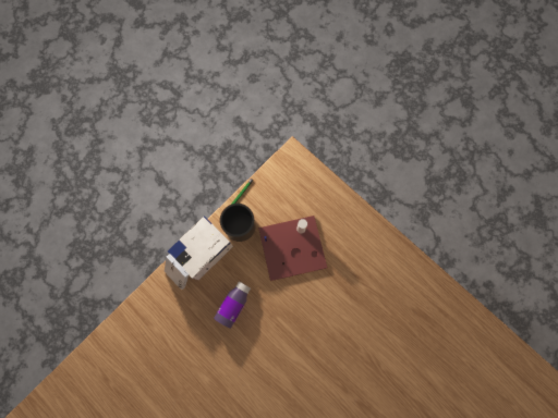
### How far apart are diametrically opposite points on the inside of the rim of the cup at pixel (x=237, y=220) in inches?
2.5 inches

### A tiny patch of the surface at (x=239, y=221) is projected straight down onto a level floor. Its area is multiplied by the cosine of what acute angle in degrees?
0 degrees

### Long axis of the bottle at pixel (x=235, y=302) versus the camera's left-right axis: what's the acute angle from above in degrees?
60 degrees

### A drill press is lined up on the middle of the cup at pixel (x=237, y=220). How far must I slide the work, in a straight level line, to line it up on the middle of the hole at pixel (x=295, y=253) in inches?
5.6 inches

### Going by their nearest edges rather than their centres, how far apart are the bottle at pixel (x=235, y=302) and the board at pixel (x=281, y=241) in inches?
1.8 inches

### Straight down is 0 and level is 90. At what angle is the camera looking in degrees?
13 degrees

